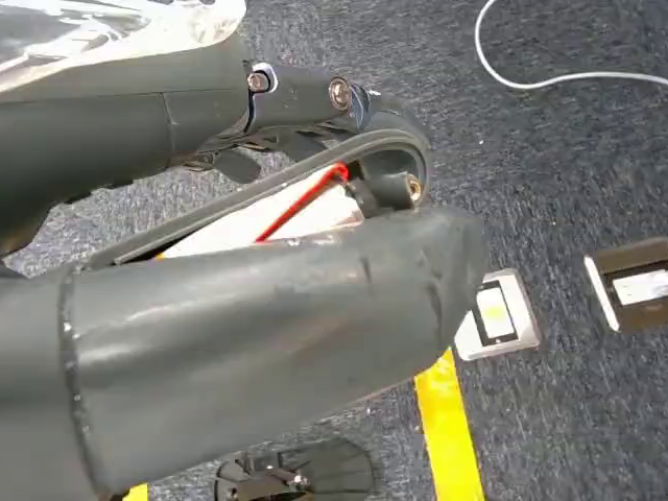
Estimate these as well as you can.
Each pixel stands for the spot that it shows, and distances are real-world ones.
Measure how far the spot at 503,222 and the spot at 442,475 are from each other. No need to be exact. Tell me briefly. Answer: ~0.37 m
Can you see whether the spot at 640,146 or the spot at 442,475 is farther from the camera? Tell me briefly. Answer: The spot at 640,146.
Please tell me the depth of the spot at 503,222 as seen from the camera. No need to be exact. Tell me briefly. Answer: Roughly 0.69 m from the viewpoint.
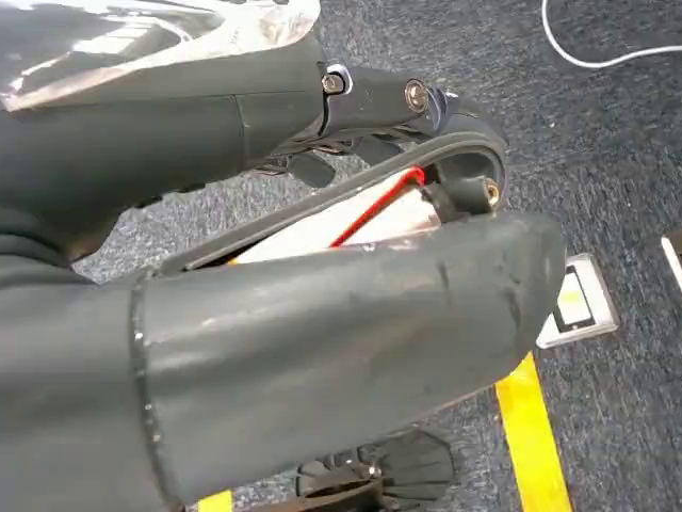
Measure how far the spot at 570,374 and the spot at 638,46 are from each other. No need to be exact. Tell me briefly. Answer: ~0.54 m
Can you see whether the spot at 468,75 or the spot at 667,475 is farther from the camera? Tell me briefly. Answer: The spot at 468,75.
Please tell me the depth of the spot at 593,418 as seen from the camera. No need to be exact. Tell me briefly. Answer: Roughly 0.56 m from the viewpoint.
